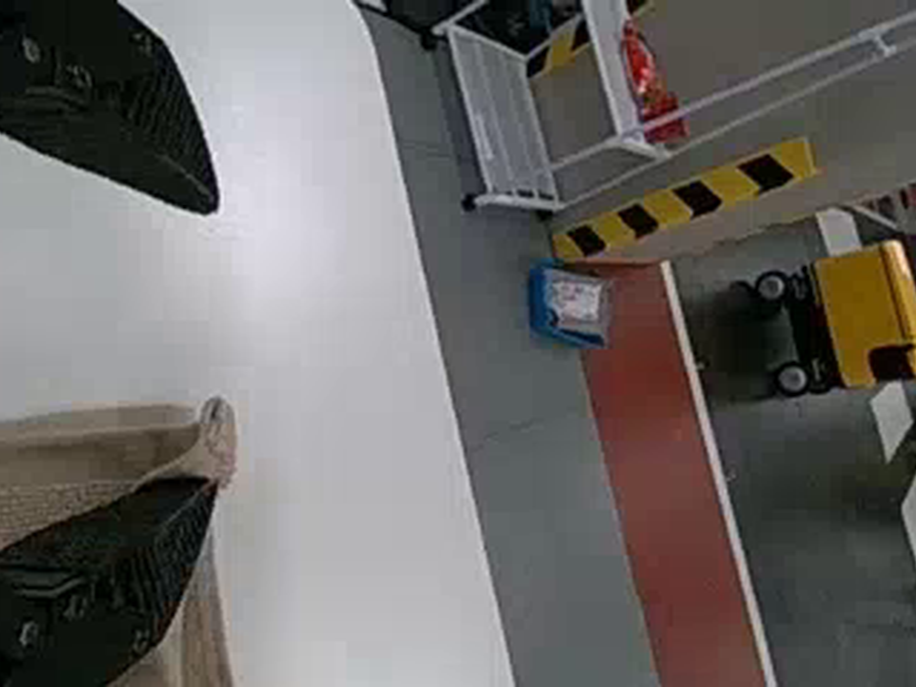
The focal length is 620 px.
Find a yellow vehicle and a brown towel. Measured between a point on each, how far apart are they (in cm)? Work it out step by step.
Yellow vehicle: at (851, 299), depth ≈ 326.4 cm
Brown towel: at (32, 470), depth ≈ 23.8 cm
Offset across the image ≈ 231.0 cm
Depth offset = 326.4 − 23.8 = 302.6 cm
Straight-line distance = √(offset across the image² + depth offset²) = √(231.0² + 302.6²) = 380.7 cm
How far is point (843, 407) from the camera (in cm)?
467.1
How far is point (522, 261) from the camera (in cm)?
195.8
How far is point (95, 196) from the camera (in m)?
0.28
